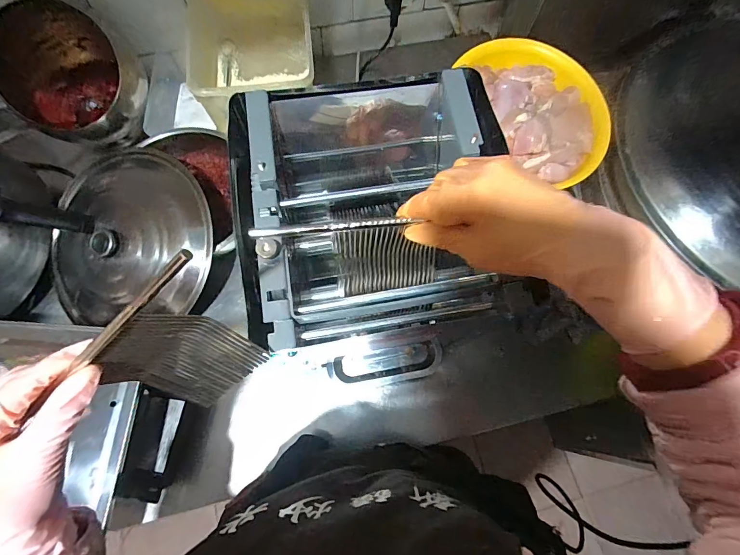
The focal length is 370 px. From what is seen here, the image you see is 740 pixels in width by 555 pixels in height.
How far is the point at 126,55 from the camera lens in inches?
24.14

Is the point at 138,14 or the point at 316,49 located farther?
the point at 316,49

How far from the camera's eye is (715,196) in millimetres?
599

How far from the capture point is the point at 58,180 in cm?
66.1

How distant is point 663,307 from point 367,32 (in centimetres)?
78.6

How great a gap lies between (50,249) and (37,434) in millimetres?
527

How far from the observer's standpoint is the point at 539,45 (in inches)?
27.29

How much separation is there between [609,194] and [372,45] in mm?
564

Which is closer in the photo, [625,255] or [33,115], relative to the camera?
[625,255]

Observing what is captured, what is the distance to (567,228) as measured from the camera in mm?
227

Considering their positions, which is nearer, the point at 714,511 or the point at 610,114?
the point at 714,511

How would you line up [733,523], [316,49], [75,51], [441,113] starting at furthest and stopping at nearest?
[316,49], [75,51], [441,113], [733,523]

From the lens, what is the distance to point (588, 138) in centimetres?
65.5

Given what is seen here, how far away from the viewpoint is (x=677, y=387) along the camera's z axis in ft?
0.764

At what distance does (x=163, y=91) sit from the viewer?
0.700 meters

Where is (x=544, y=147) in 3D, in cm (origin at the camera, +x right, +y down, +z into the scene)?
(28.6, -21.2, 61.3)

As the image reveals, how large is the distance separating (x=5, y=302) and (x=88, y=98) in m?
0.395

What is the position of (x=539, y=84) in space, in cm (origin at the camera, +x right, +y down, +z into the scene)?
(31.8, -36.4, 70.5)

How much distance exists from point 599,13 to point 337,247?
3.120ft

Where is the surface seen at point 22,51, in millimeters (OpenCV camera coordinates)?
(-566, -368, 611)

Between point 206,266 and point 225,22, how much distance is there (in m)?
0.448

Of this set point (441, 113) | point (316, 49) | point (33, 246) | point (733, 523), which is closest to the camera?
point (733, 523)

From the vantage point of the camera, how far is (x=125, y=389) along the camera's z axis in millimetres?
503
